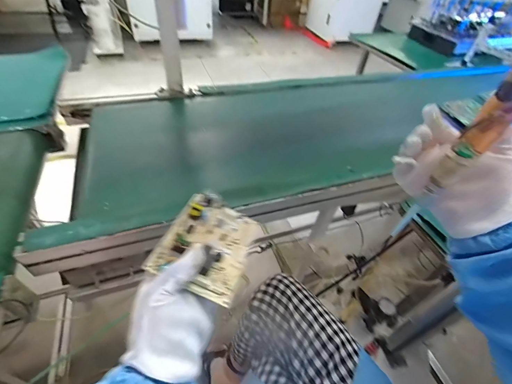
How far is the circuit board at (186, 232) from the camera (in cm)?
34.2
